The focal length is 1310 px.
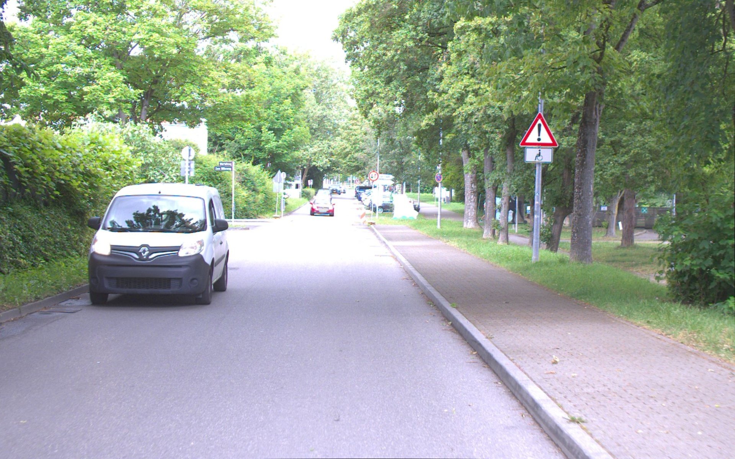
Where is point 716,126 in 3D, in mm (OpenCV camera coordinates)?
(4642, -1300, 17336)

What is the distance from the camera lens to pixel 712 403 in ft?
30.6

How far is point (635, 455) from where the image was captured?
7.40 metres

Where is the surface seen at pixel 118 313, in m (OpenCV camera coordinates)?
(-3.39, 1.21, 18.02)

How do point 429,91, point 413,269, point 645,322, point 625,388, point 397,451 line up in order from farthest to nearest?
point 429,91 → point 413,269 → point 645,322 → point 625,388 → point 397,451

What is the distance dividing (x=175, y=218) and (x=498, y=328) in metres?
8.23

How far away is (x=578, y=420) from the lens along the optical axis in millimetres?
8582

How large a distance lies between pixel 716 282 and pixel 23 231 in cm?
1017

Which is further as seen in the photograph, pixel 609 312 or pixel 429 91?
pixel 429 91

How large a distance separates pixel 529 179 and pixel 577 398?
89.1 ft

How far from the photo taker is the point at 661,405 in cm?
926

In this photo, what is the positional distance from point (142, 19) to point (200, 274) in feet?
128

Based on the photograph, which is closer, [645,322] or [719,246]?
[645,322]

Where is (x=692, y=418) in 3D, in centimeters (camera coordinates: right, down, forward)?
(217, 128, 869)

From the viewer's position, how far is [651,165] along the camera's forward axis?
112 feet

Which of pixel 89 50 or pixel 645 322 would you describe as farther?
pixel 89 50

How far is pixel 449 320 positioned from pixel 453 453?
30.1 feet

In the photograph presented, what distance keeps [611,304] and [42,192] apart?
966cm

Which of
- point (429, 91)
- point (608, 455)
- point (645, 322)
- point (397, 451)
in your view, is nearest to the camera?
point (608, 455)

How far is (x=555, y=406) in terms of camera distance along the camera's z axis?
918cm

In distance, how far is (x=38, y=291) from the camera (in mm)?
18123

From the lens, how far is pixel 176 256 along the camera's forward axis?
1902cm

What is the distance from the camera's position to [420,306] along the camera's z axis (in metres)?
19.6
